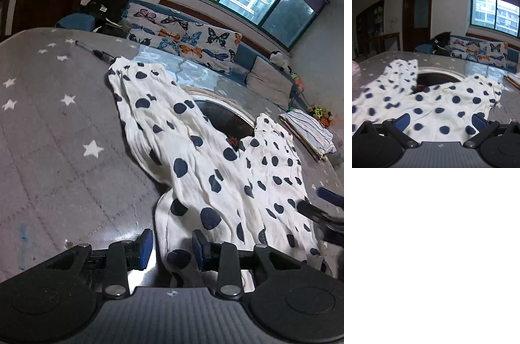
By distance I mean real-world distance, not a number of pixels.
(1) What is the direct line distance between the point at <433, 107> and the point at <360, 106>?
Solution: 18.8 cm
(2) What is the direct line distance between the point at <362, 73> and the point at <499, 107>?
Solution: 58.0 cm
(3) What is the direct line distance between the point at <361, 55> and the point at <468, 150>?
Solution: 521.6 cm
